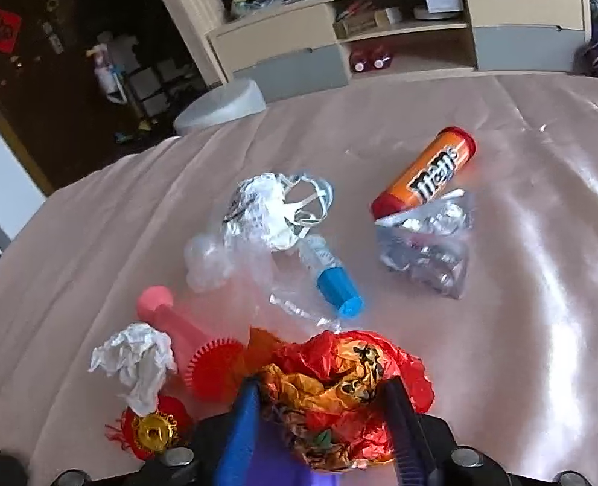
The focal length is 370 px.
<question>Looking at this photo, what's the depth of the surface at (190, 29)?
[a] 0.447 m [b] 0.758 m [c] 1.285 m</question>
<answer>c</answer>
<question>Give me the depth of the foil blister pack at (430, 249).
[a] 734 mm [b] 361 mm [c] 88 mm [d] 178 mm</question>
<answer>d</answer>
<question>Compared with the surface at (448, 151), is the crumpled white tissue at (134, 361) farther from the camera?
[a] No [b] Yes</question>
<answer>a</answer>
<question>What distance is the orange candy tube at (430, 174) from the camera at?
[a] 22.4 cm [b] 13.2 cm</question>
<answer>a</answer>
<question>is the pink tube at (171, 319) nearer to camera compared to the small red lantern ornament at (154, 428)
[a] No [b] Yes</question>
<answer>a</answer>
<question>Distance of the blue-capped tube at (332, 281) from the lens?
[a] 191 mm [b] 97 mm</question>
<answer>a</answer>
